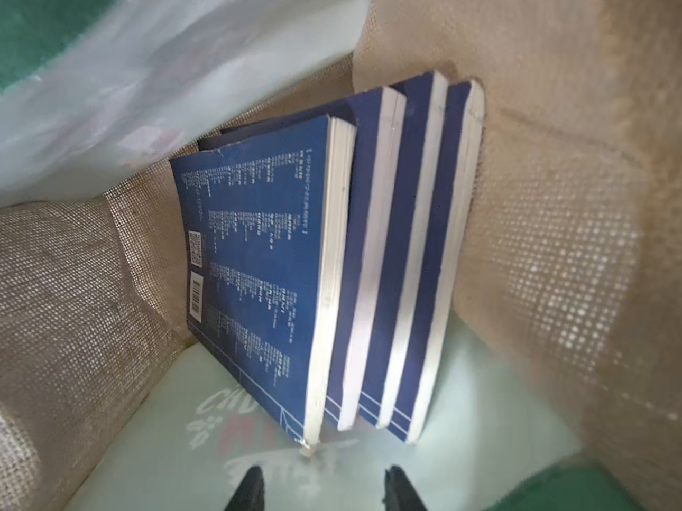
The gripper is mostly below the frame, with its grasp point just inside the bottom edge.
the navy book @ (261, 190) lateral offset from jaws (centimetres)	left 3.2
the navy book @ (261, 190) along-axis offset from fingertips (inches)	4.4
